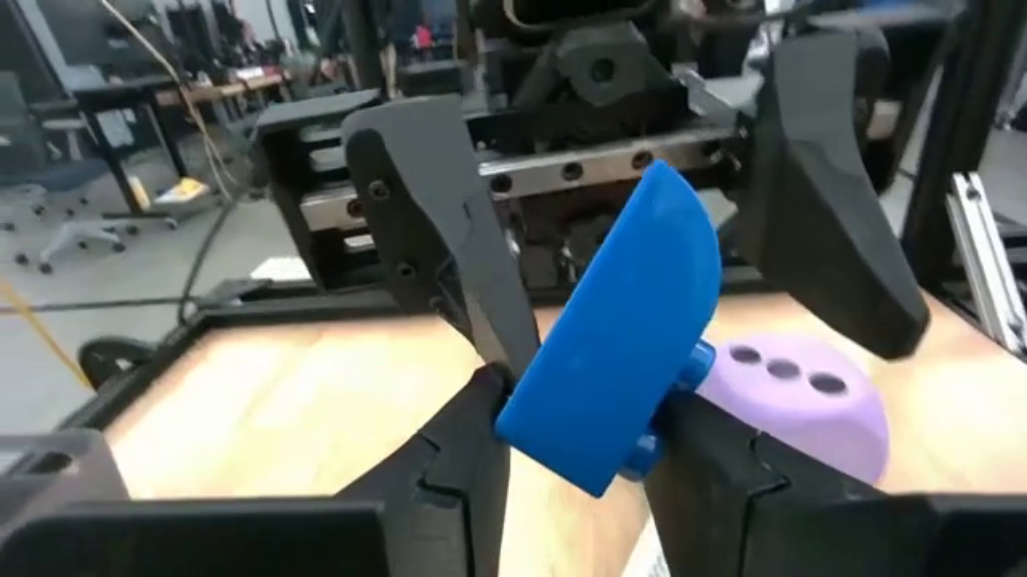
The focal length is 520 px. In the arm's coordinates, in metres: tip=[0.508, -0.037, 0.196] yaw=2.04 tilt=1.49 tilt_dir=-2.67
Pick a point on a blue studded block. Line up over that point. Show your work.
Blue studded block: pixel (618, 347)
Where the gripper would land: below the image
Offset right in the image ≈ 0.007 m
Offset up in the image ≈ -0.021 m (as if seen from straight overhead; perspective puts the point's pixel above the landing spot)
Image right, in the arm's axes = (cos(yaw), sin(yaw)) = (cos(2.04), sin(2.04)) = (-0.452, 0.892)
Image up, in the arm's axes = (-sin(yaw), cos(yaw)) = (-0.892, -0.452)
Move = offset right × image right + offset up × image up = 0.007 × (-0.452, 0.892) + (-0.021) × (-0.892, -0.452) = (0.016, 0.016) m
Goal = tip + move = (0.508, -0.037) + (0.016, 0.016) = (0.524, -0.021) m
Distance to move = √(0.016² + 0.016²) = 0.023 m
Lined up to begin with (within 0.02 m)? 0.023 ≥ 0.02, so no
